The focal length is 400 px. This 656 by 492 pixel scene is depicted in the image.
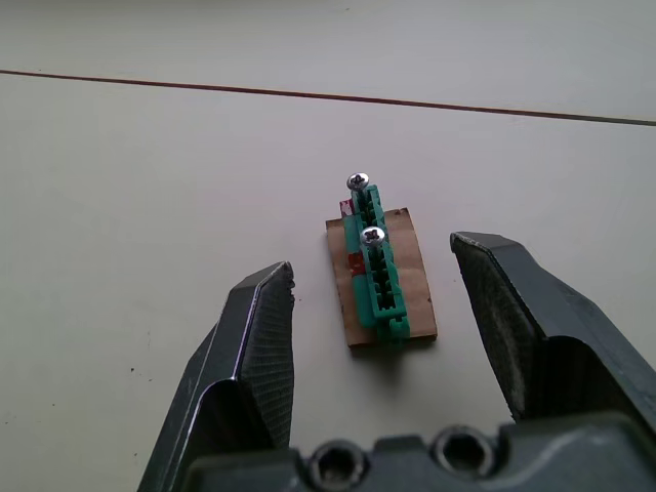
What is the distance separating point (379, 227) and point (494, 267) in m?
0.04

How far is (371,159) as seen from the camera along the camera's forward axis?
0.14 meters

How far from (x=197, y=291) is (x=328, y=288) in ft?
0.13

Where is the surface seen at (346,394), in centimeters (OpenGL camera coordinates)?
(0.4, -3.7, -9.9)

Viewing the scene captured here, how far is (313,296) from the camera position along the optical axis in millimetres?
115

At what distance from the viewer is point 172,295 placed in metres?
0.12

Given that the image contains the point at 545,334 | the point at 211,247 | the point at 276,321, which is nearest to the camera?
the point at 545,334

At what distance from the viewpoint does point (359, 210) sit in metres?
0.11

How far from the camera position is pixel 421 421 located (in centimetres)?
9.4

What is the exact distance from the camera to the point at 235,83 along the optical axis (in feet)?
0.55

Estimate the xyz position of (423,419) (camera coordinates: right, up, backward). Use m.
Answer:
(0.022, -0.041, -0.094)

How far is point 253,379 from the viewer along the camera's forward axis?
0.217ft

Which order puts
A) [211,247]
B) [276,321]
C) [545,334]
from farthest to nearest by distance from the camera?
[211,247]
[276,321]
[545,334]

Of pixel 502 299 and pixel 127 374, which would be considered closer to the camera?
pixel 502 299

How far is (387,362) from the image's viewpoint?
104mm

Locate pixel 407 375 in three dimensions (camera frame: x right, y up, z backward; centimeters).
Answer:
(2.0, -3.3, -10.1)

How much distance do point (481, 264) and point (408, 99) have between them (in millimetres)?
93

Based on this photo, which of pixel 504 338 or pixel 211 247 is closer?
pixel 504 338

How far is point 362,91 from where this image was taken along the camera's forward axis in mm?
161

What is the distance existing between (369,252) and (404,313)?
0.061 ft

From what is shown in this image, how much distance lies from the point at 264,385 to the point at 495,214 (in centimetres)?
9.0

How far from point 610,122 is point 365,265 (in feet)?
0.37

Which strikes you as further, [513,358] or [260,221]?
[260,221]
